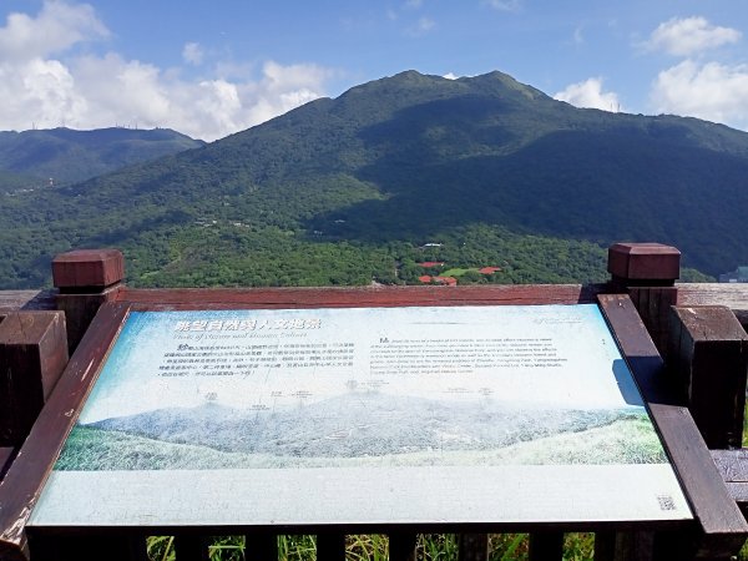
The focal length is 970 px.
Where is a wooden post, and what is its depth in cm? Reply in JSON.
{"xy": [647, 283], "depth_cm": 180.3}
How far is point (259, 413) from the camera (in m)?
1.558
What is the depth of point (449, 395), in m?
1.575
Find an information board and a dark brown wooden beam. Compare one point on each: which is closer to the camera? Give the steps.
Information board: at (364, 424), depth ≈ 153.4 cm
Dark brown wooden beam: at (360, 296), depth ≈ 178.8 cm
Comparison: 153.4 < 178.8
Closer to the camera: information board
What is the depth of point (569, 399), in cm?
157.0
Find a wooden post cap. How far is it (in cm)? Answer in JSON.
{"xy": [89, 268], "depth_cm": 177.4}
